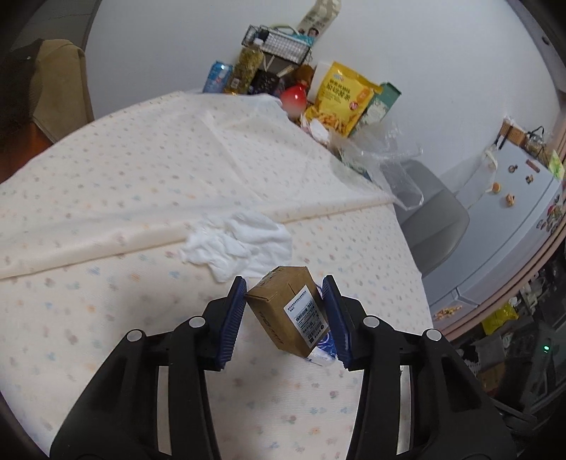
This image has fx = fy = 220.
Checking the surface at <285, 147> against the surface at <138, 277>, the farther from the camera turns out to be the surface at <285, 147>.
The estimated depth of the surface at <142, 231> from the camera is 15.7 cm.
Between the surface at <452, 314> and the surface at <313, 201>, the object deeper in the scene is the surface at <452, 314>.
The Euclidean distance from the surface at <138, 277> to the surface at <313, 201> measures 25.7 cm.
